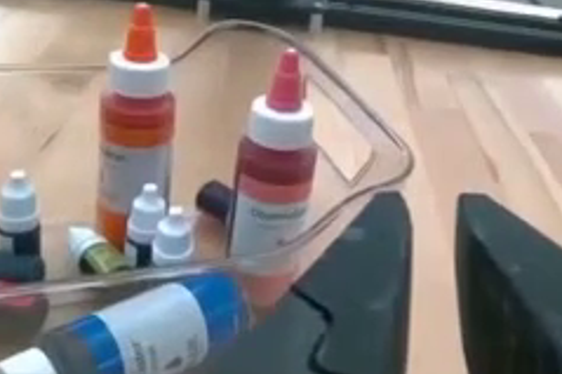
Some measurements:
1. Do you know how wide the red bottle seen at (x=273, y=156) is?
35 mm
2. Quick one: the blue-labelled bottle seen at (x=149, y=337) or the red bottle seen at (x=273, y=156), which is farther out from the camera?
the red bottle
3. From end to end, how long is the red bottle seen at (x=273, y=156)?
115 mm
